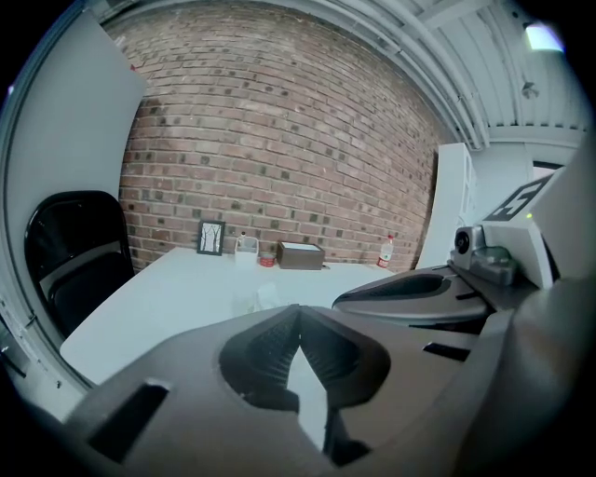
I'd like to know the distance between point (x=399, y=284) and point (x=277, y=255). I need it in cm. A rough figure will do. 57 cm
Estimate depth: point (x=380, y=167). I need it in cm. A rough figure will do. 77 cm
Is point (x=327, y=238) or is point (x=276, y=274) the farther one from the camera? point (x=327, y=238)
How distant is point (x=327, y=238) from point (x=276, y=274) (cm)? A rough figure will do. 37 cm
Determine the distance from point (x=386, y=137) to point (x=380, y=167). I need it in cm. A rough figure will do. 24 cm
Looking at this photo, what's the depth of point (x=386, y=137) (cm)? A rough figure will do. 73 cm
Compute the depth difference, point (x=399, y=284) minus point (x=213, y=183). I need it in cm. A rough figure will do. -43 cm
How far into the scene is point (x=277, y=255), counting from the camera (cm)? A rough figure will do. 64 cm
